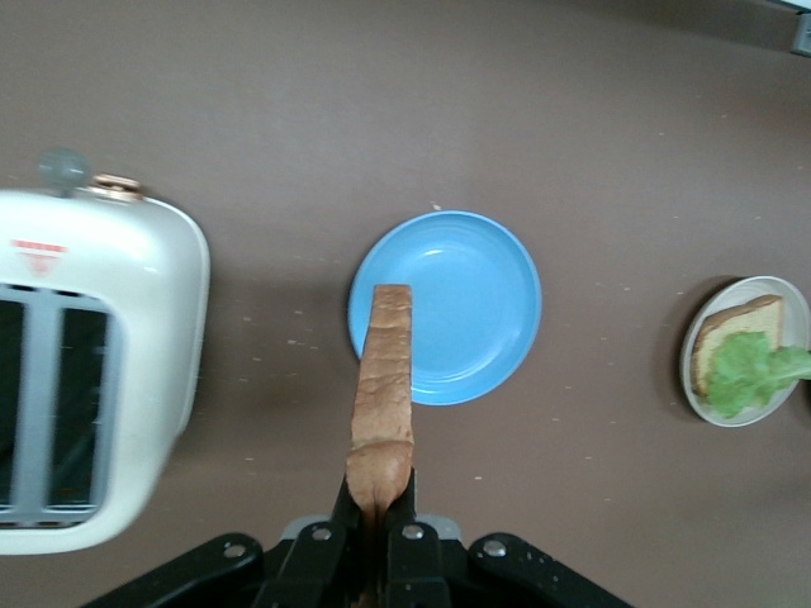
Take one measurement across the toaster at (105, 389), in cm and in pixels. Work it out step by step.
Actual span ≈ 25.8 cm
Opposite edges: (105, 175), (105, 540)
Apparent span = 540 - 175 = 365 px
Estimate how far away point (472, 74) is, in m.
0.471
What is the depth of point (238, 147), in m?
0.429
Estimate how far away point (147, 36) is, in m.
0.394
